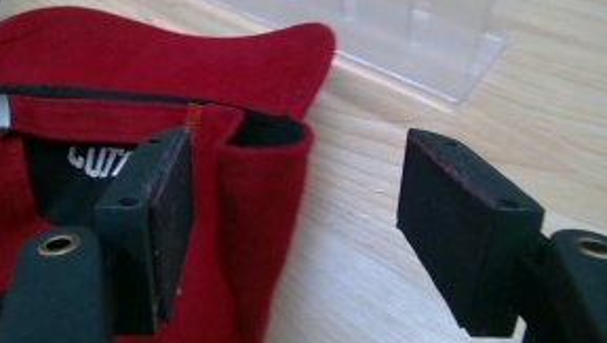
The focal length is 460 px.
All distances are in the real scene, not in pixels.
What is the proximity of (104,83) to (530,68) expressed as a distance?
230mm

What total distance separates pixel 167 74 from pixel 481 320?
20.0cm

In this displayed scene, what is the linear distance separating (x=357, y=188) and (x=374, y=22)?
8.8 cm

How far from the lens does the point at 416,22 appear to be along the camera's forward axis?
218mm

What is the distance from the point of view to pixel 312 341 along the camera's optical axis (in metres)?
0.16

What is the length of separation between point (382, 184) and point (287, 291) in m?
0.07

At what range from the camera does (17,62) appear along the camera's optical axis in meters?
0.23

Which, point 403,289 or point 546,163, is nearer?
point 403,289

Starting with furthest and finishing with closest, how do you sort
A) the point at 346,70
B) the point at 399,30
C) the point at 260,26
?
the point at 260,26, the point at 346,70, the point at 399,30

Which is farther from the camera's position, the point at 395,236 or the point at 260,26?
the point at 260,26

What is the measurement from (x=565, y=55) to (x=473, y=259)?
236 mm

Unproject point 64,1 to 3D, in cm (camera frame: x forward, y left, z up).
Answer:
(30.5, 17.3, 12.3)

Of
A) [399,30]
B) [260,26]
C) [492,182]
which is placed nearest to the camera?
[492,182]

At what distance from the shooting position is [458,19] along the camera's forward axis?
0.671 feet

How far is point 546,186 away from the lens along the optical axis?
208 millimetres

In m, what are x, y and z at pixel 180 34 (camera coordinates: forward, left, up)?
(0.256, 0.072, 0.080)

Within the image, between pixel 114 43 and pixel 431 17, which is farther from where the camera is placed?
pixel 114 43

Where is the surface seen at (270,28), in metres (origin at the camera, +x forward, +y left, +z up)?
(0.281, 0.021, 0.090)

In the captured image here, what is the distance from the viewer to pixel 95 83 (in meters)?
0.23

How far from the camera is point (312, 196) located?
0.20m

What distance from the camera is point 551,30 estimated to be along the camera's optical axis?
0.28m

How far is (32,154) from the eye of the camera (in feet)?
0.61

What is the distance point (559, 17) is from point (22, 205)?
312 mm
